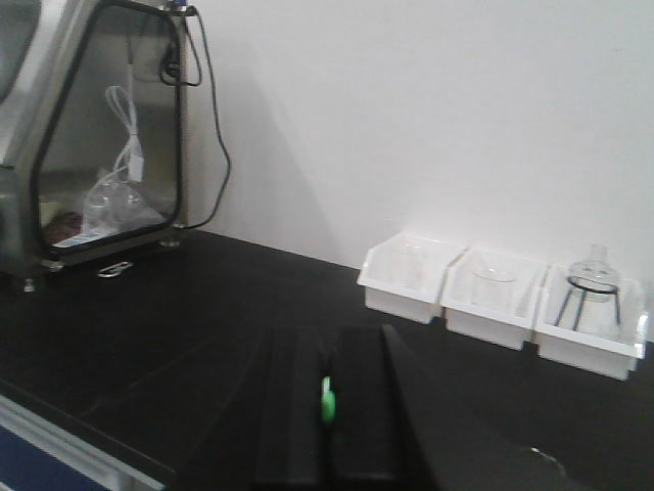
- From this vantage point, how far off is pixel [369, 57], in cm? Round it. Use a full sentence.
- In this image, the depth of pixel [369, 57] is roughly 112 cm.
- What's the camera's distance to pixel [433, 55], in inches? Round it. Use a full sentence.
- Pixel [433, 55] sits 42 in from the camera.
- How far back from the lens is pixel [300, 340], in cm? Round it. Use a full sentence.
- The depth of pixel [300, 340] is 11 cm.
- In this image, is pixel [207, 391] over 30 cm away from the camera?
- Yes
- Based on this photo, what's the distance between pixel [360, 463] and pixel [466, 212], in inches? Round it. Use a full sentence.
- Taking depth into account, pixel [360, 463] and pixel [466, 212] are 42 in apart.
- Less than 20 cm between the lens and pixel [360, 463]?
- Yes
